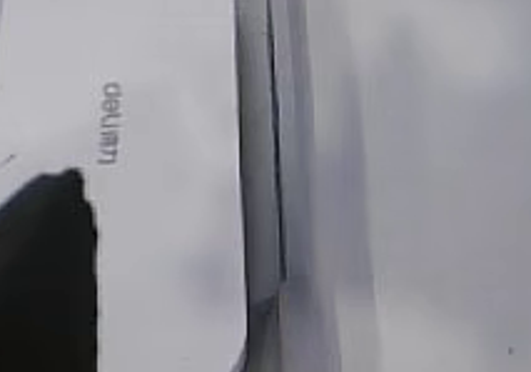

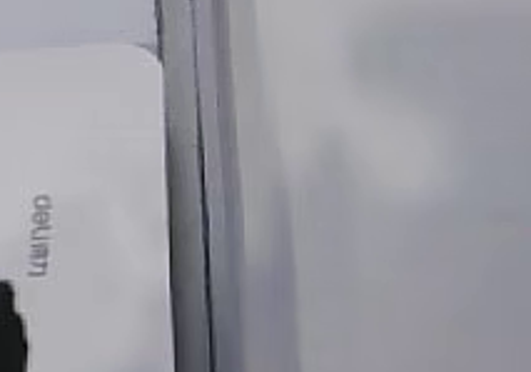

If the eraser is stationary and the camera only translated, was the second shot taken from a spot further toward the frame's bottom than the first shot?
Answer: no
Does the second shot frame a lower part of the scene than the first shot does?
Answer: no
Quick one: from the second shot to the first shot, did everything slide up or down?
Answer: up
